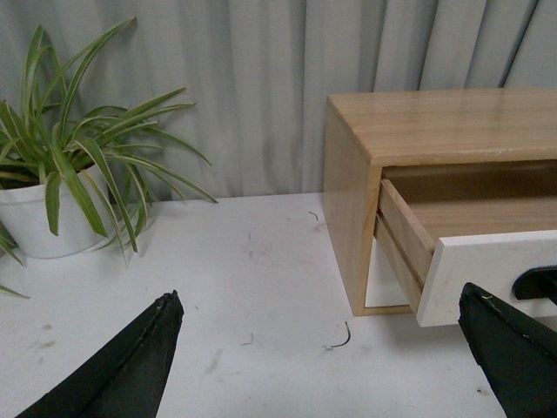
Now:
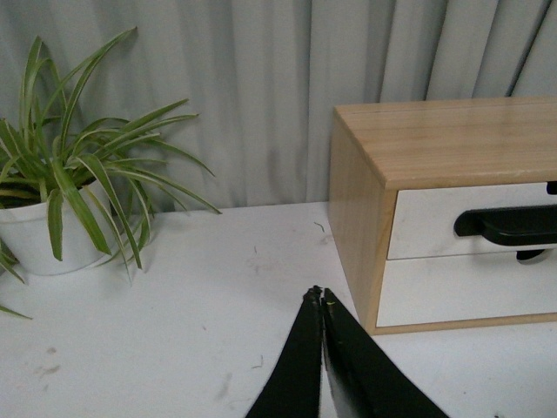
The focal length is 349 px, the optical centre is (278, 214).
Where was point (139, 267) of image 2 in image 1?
[135, 251]
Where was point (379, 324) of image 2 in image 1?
[367, 304]
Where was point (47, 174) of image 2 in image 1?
[46, 159]
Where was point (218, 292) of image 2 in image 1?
[212, 275]
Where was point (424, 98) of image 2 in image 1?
[416, 89]
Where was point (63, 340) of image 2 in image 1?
[59, 317]
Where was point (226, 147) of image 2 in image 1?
[223, 137]
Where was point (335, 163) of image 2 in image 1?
[328, 151]
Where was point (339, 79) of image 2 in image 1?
[333, 70]
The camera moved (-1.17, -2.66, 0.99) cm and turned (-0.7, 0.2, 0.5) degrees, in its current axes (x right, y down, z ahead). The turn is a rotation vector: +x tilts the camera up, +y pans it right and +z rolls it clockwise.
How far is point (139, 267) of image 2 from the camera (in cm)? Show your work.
Match in image 1: (135, 251)
Lens distortion: small
With the camera's turn undone = (135, 251) rotated by (0.7, -0.2, -0.5) degrees = (134, 248)
Disparity in y = 248 - 267 = -19 px
Pixels from centre = 248 - 214 = 34 px
Depth = (focal length * move down - pixels from centre * move ahead) / disparity = (349 * (-2.66) - 34 * 0.99) / (-19) = (-928.34 - 33.66) / (-19) = -962 / (-19) = 50.6 cm
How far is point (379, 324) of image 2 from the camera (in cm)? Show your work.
Match in image 1: (367, 304)
Lens distortion: small
With the camera's turn undone = (367, 304) rotated by (0.7, -0.2, -0.5) degrees = (366, 299)
Disparity in y = 299 - 324 = -25 px
Pixels from centre = 299 - 214 = 85 px
Depth = (focal length * move down - pixels from centre * move ahead) / disparity = (349 * (-2.66) - 85 * 0.99) / (-25) = (-928.34 - 84.15) / (-25) = -1012.49 / (-25) = 40.5 cm
